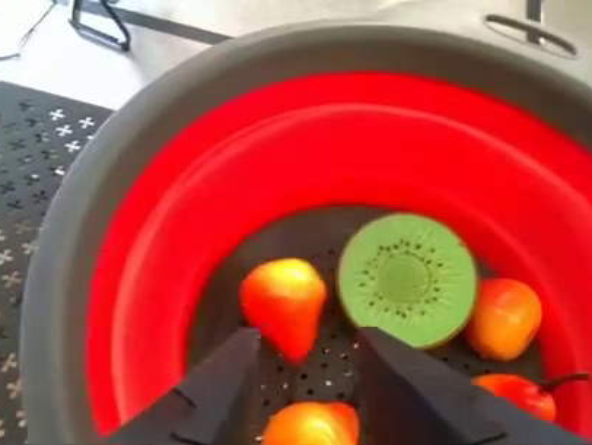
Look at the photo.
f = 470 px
### Judging by the image, how wide do you think the orange-red fruit at (x=502, y=329) is?
0.9 inches or so.

